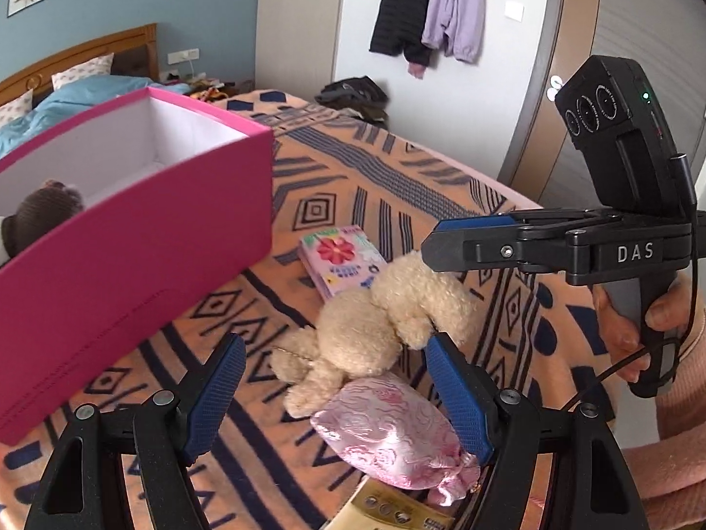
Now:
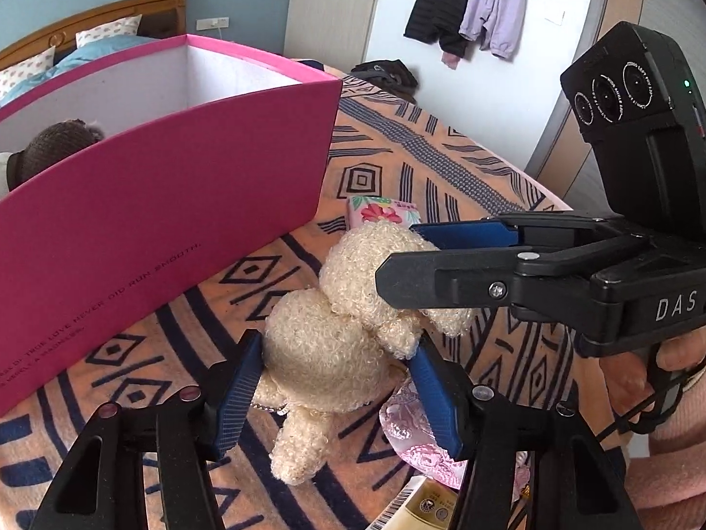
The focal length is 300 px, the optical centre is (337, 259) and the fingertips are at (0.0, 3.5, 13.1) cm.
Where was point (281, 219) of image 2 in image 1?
[238, 258]
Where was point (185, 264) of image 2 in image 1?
[158, 305]
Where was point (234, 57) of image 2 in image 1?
[191, 110]
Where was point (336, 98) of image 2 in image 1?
[268, 149]
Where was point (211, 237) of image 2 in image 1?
[177, 281]
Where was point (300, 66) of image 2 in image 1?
[245, 119]
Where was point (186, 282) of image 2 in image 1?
[161, 319]
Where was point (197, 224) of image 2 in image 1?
[163, 272]
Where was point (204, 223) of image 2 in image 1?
[169, 270]
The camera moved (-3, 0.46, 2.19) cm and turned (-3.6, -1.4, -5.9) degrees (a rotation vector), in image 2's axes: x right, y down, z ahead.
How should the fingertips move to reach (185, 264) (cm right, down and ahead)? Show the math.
Match in image 1: (158, 305)
Lens distortion: too large to triangulate
Estimated depth ≈ 15.0 cm
Right of the camera ≈ -8.4 cm
Down from the camera ≈ 0.3 cm
Offset = (right, down, depth) - fingertips = (-8.4, 0.3, 15.0) - (0.0, 3.5, 13.1) = (-8.4, -3.2, 1.9) cm
Between the fingers? no
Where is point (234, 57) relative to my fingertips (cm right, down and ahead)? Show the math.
Match in image 1: (191, 110)
Lens distortion: too large to triangulate
Estimated depth ≈ 19.7 cm
Right of the camera ≈ -8.5 cm
Down from the camera ≈ -16.8 cm
Offset = (right, down, depth) - fingertips = (-8.5, -16.8, 19.7) - (0.0, 3.5, 13.1) = (-8.5, -20.3, 6.6) cm
Between the fingers? no
